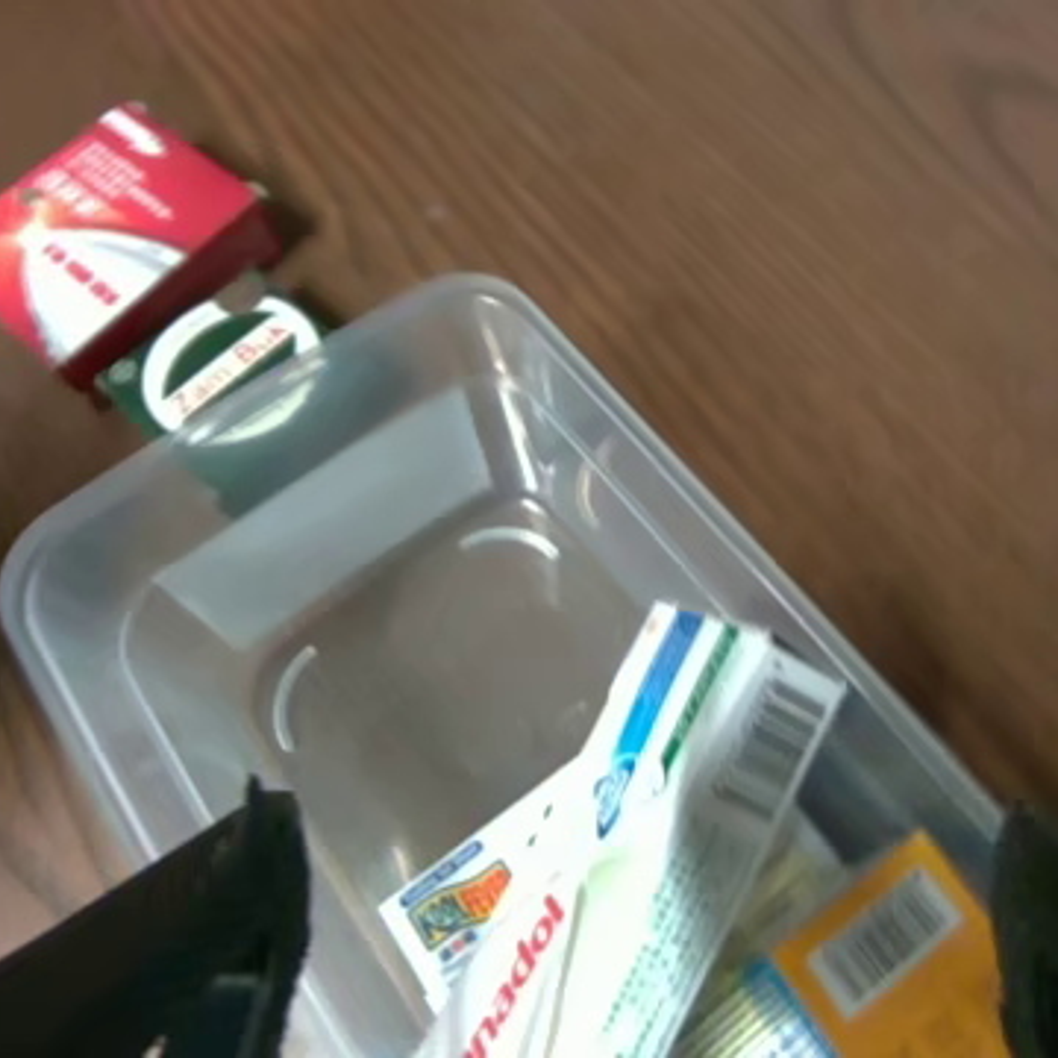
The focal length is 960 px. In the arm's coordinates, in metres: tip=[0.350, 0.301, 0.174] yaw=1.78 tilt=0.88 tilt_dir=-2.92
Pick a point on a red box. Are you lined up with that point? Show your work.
Red box: pixel (124, 230)
Going straight down, the gripper lands at: (655, 926)
Error right in the image ≈ -0.178 m
Error up in the image ≈ 0.213 m
Image right, in the arm's axes = (cos(yaw), sin(yaw)) = (cos(1.78), sin(1.78)) = (-0.208, 0.978)
Image up, in the arm's axes = (-sin(yaw), cos(yaw)) = (-0.978, -0.208)
Move = error right * image right + error up * image up = -0.178 * (-0.208, 0.978) + 0.213 * (-0.978, -0.208) = (-0.171, -0.218) m
Target = tip + move = (0.350, 0.301) + (-0.171, -0.218) = (0.179, 0.083) m
Length of the move = sqrt((-0.171)^2 + (-0.218)^2) = 0.277 m
Lined up (within 0.02 m)? 0.277 >= 0.02, so no
